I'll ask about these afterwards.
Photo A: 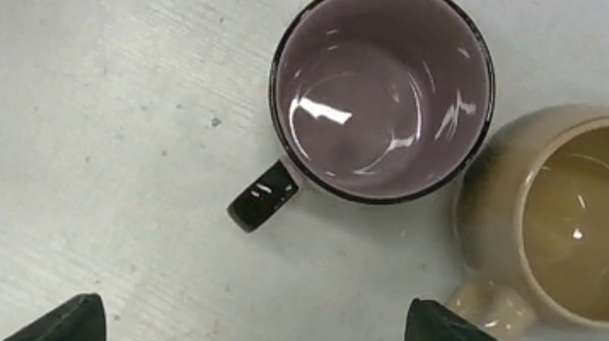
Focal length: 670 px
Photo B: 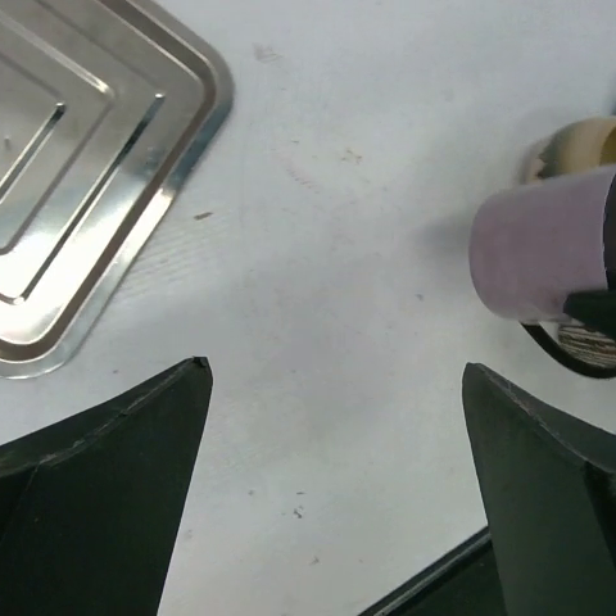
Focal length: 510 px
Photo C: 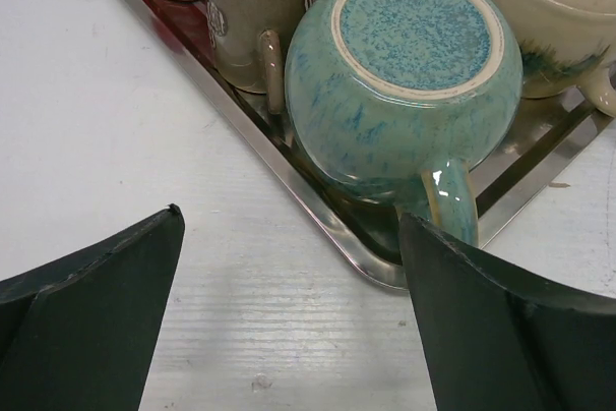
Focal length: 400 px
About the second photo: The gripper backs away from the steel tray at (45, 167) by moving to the right.
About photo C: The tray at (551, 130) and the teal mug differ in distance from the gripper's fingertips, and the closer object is the teal mug.
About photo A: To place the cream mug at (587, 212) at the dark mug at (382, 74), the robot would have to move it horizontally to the left in the image.
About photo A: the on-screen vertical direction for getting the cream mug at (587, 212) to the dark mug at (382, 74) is up
